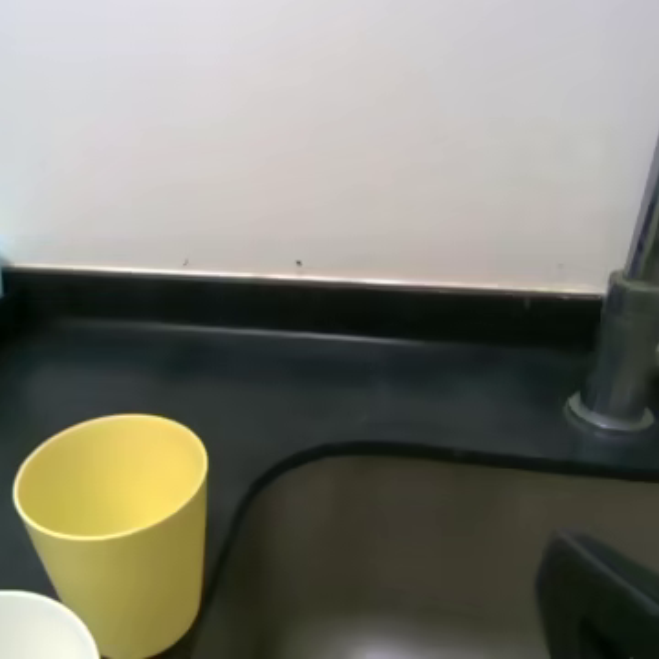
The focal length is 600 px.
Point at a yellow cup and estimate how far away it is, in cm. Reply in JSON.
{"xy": [112, 482], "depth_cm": 27.7}
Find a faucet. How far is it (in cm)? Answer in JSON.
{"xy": [645, 339], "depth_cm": 36.4}
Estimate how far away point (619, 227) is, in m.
0.447
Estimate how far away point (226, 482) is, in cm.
35.3
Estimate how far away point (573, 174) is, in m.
0.437
